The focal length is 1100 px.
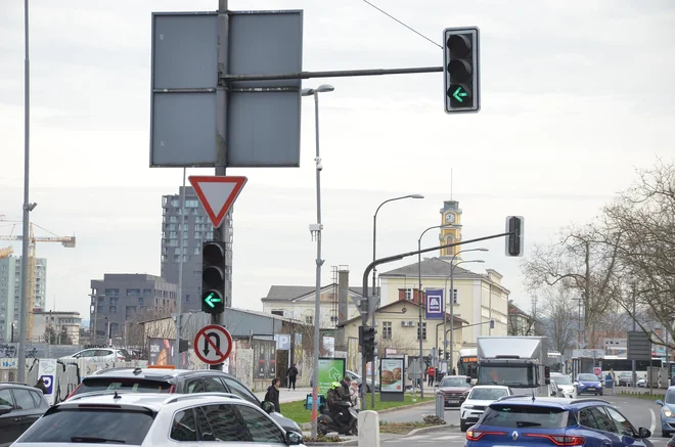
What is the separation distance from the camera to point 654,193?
57.2m

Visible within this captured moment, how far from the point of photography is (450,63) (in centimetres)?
1352

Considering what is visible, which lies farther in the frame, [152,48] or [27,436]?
[152,48]

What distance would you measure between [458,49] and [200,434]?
6022mm

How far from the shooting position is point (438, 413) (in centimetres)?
3950

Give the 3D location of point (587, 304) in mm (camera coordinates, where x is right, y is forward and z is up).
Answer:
(16549, 72750, -5347)

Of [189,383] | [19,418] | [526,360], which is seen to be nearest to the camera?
[189,383]

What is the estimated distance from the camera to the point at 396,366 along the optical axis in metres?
54.3

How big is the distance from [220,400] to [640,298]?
5305cm

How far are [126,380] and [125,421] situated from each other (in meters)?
3.05

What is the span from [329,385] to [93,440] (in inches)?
1293

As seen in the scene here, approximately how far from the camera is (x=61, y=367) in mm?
37844

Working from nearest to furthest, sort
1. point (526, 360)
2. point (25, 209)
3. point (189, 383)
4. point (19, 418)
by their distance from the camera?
1. point (189, 383)
2. point (19, 418)
3. point (25, 209)
4. point (526, 360)

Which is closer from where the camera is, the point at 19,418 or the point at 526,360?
the point at 19,418

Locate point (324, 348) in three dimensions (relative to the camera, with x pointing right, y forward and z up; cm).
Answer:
(-92, 7950, -902)

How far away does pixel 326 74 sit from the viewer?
47.9ft

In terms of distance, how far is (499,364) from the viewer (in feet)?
133

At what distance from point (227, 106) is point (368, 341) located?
16.0m

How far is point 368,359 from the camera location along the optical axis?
99.7 feet

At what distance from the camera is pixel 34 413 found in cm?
1855

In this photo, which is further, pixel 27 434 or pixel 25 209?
pixel 25 209

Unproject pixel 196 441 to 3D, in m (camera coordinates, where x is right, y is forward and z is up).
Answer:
(-1.25, 9.79, -1.94)

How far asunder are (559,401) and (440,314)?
171ft
